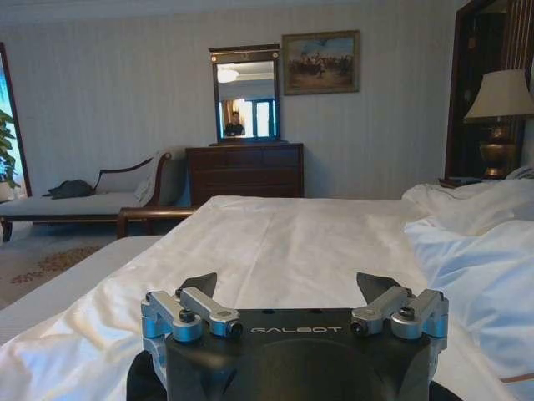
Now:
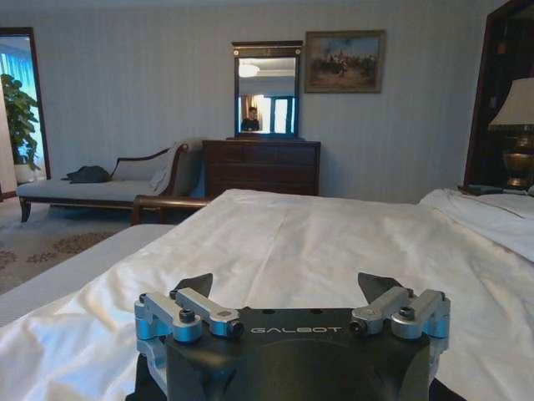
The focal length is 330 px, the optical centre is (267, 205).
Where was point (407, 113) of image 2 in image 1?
[386, 110]
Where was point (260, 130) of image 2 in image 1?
[243, 135]
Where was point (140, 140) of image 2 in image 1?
[122, 151]
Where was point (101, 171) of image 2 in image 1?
[83, 185]
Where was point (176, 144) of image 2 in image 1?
[159, 154]
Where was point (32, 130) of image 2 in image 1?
[10, 147]
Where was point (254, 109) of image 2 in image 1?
[236, 113]
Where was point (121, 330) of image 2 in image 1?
[110, 347]
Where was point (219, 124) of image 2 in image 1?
[201, 131]
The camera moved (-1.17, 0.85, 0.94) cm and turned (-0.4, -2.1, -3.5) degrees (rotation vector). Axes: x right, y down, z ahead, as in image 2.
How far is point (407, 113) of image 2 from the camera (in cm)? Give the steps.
Same point in image 1: (386, 110)
Lens distortion: small
Corrected for the turn = (386, 110) rotated by (0.4, 2.1, 3.5) degrees = (406, 114)
Shift in x = 406 - 407 = -1 px, too small to triangulate
Depth by eye ~ 336.0 cm
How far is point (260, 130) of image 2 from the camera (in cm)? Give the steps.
Same point in image 1: (243, 135)
Lens distortion: small
Corrected for the turn = (243, 135) rotated by (0.4, 2.1, 3.5) degrees = (259, 132)
Shift in y = 132 - 130 = 2 px, too small to triangulate
Depth by eye ~ 355.0 cm
